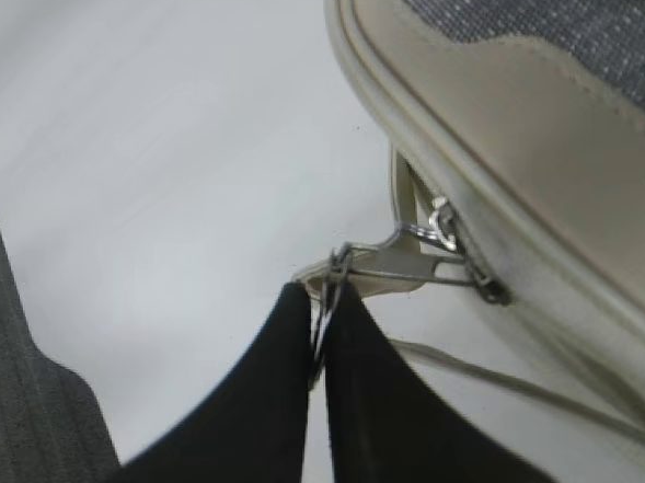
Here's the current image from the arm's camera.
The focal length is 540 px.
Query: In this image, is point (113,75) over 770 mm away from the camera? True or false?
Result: False.
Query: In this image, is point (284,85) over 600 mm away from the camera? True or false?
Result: False.
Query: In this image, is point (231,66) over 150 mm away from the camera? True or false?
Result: True.
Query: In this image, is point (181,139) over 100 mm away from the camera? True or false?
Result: True.
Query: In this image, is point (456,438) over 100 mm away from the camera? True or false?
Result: False.
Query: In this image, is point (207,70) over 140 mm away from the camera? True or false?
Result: True.
